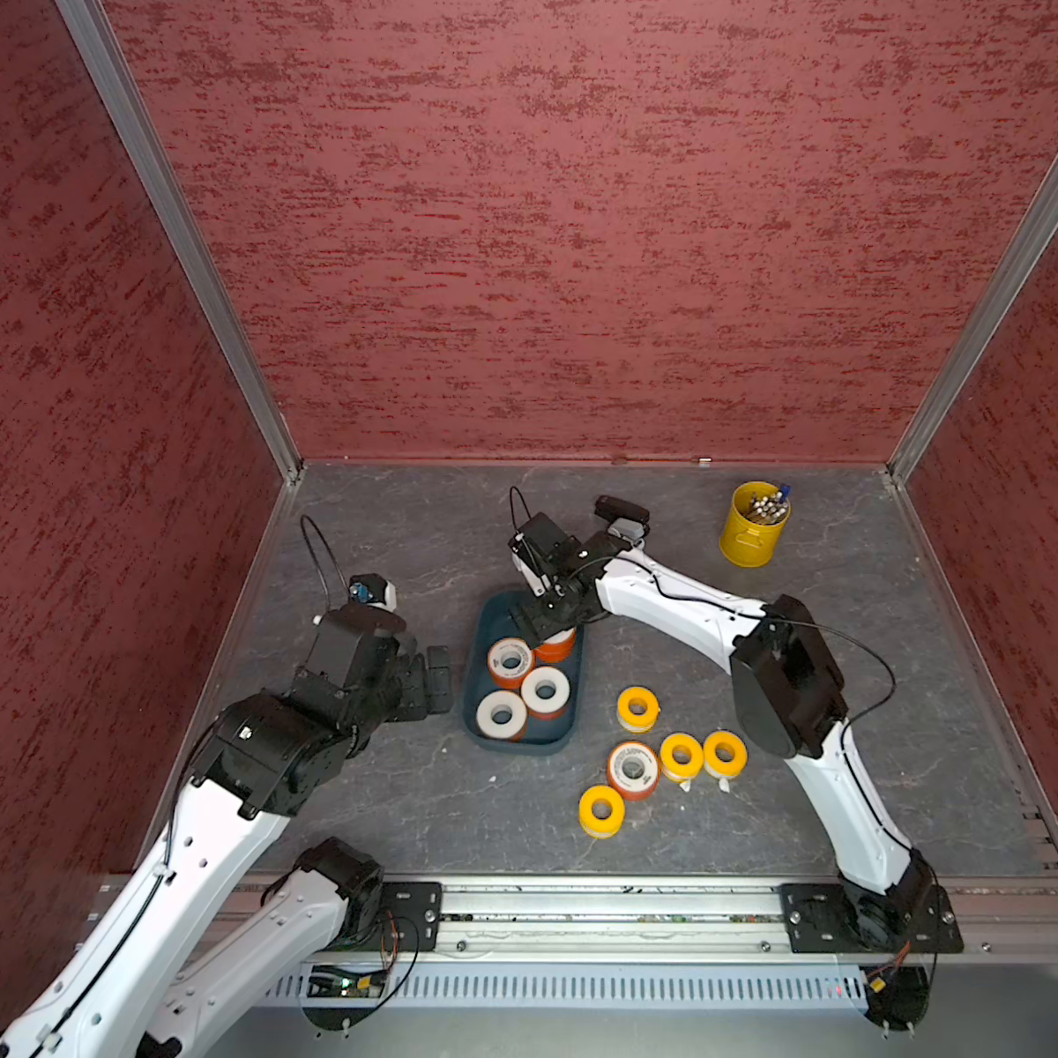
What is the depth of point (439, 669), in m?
0.653
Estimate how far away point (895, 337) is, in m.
1.054
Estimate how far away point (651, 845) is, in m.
0.813
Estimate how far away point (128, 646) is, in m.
0.807
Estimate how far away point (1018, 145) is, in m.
0.830
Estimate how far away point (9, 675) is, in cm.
64.1
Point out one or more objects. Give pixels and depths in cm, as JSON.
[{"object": "yellow pen cup", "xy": [759, 510], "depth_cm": 94.3}, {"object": "aluminium front rail", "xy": [480, 920], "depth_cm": 76.8}]
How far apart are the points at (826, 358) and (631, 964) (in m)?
0.935
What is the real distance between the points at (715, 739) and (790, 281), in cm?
68.7
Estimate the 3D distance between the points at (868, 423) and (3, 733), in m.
1.320
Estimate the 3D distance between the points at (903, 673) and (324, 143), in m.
1.098
